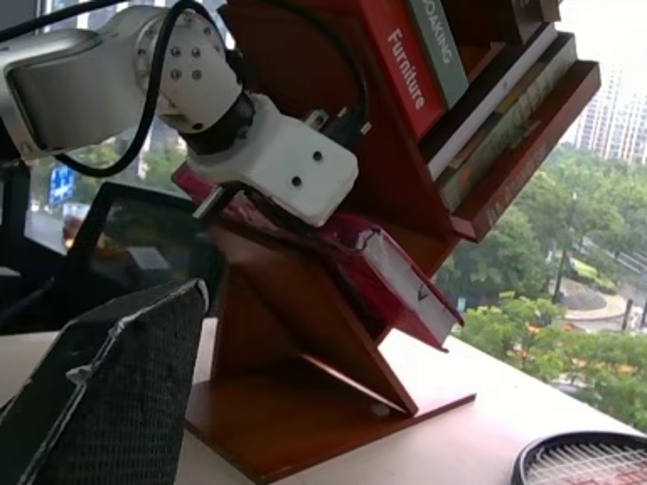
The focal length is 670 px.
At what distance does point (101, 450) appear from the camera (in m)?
0.07

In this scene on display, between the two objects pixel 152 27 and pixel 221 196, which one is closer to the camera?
pixel 152 27

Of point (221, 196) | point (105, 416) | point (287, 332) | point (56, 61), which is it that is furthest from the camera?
point (287, 332)

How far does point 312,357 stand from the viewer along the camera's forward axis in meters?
0.69

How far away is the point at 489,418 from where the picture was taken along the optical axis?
62.2 centimetres

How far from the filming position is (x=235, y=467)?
50.6cm

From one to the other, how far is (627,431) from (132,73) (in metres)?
0.54

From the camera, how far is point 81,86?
343 mm

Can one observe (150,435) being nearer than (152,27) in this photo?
Yes

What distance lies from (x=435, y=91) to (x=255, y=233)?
0.17 meters

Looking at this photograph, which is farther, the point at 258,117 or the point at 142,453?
the point at 258,117

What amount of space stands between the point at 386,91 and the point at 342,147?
0.09 meters

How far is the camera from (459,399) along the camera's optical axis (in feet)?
2.10

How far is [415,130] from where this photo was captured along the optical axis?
48.9cm

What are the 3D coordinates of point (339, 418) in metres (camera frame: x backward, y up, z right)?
(-0.580, -0.152, 0.015)

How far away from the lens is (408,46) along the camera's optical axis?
46.1 centimetres

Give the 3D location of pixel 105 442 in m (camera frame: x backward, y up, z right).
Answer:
(-0.071, -0.021, -0.022)

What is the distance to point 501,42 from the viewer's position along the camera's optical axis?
1.730ft

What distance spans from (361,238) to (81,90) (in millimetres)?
186

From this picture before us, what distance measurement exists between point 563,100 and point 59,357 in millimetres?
563

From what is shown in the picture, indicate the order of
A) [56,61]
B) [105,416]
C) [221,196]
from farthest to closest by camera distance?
[221,196]
[56,61]
[105,416]

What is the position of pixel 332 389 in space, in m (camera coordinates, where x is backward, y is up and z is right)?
(-0.634, -0.139, 0.010)

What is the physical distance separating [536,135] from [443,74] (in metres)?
0.13
